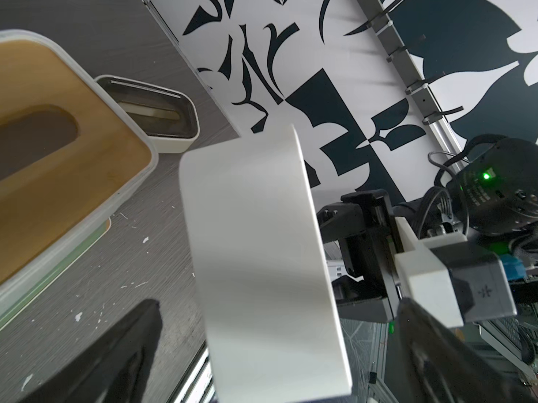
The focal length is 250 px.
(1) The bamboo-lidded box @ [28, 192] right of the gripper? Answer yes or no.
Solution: no
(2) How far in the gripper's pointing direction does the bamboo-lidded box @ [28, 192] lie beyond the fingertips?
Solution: 0.061 metres
